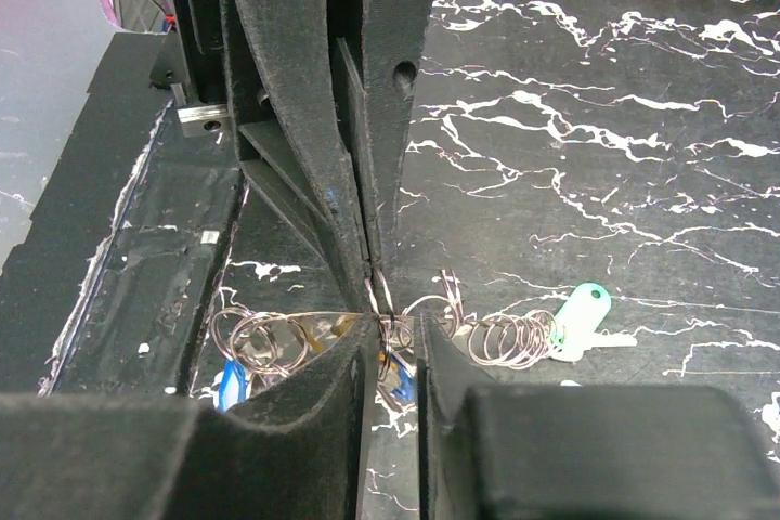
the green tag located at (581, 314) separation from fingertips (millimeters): 162
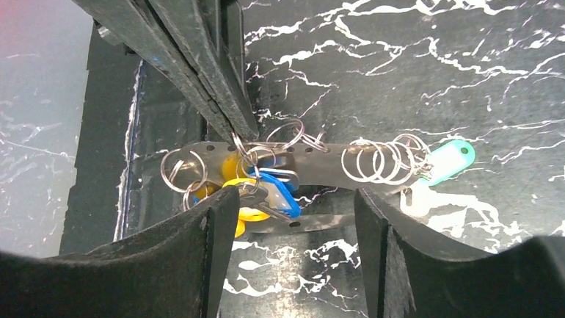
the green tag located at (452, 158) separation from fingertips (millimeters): 142
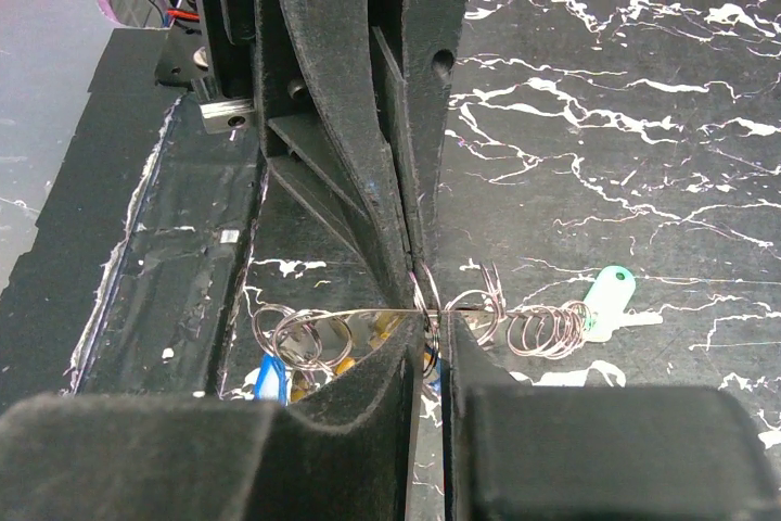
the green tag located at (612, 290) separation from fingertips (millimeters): 166
